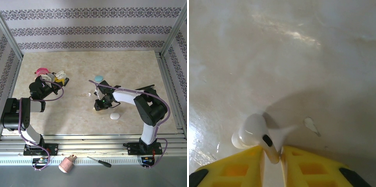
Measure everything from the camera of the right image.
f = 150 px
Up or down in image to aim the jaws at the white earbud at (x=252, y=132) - up
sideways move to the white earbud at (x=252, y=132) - 1.4cm to the left
